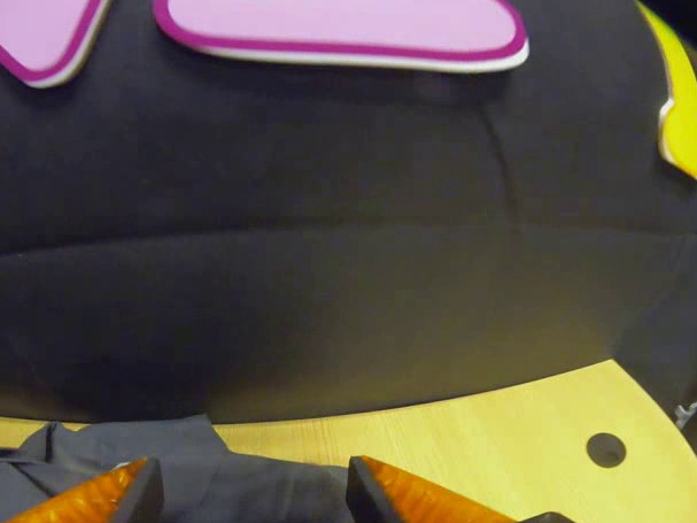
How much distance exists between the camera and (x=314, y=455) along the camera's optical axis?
0.291 m

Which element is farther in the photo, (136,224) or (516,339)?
(516,339)

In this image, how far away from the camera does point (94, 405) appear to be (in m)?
0.243

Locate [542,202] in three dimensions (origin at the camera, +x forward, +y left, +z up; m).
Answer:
(0.216, -0.130, 0.046)

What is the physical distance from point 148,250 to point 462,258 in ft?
0.599

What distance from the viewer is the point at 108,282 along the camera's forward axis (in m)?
0.171

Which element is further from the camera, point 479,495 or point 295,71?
point 479,495

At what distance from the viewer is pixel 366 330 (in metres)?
0.249

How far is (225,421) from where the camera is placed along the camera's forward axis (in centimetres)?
30.3

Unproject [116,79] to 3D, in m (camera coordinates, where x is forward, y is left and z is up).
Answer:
(0.113, 0.086, 0.090)

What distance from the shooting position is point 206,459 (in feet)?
0.842

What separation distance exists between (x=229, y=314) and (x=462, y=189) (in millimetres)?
158

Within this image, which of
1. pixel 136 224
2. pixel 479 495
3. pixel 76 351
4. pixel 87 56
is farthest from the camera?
pixel 479 495

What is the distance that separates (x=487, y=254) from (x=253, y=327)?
16.0 cm

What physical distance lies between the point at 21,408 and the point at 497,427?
0.497 meters

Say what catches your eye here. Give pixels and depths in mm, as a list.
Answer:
- table (524, 437): 309 mm

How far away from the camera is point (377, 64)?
0.455 ft

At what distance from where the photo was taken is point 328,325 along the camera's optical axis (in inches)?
9.30
